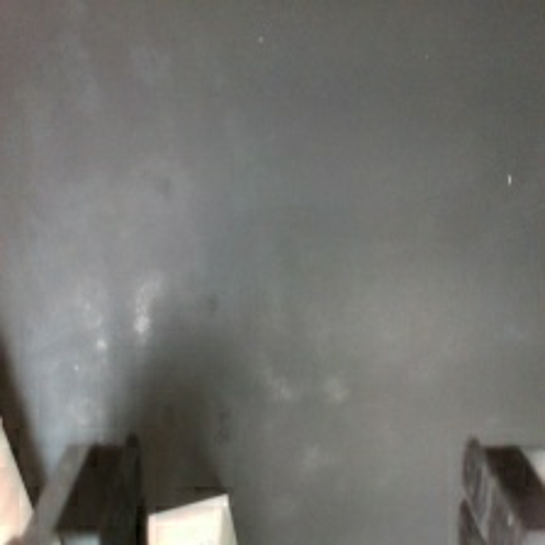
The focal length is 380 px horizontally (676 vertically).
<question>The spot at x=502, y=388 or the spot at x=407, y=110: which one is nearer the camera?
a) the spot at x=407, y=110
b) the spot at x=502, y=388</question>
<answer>a</answer>
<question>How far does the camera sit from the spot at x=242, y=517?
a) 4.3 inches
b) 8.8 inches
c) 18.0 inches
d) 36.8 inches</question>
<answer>b</answer>
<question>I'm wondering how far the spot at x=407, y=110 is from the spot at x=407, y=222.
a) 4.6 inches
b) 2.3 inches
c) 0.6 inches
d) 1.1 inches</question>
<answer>d</answer>
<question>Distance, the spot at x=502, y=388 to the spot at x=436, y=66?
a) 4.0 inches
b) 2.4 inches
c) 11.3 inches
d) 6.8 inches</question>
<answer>a</answer>
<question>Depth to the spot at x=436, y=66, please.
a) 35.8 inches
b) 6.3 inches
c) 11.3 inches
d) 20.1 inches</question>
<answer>b</answer>
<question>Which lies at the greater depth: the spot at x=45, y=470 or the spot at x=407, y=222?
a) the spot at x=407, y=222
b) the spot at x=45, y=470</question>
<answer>b</answer>
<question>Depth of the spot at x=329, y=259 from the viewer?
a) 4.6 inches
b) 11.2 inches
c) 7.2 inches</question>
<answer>c</answer>
